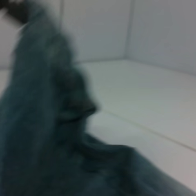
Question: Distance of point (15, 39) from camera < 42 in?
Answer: Yes.

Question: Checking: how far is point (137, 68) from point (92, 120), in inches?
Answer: That's roughly 26.0 in.

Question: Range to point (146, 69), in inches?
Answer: It's 42.8 in away.

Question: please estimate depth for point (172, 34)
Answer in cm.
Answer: Somewhere near 105.3 cm.

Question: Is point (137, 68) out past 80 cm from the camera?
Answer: Yes.

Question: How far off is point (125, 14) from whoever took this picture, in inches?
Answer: The camera is 43.2 in from point (125, 14).

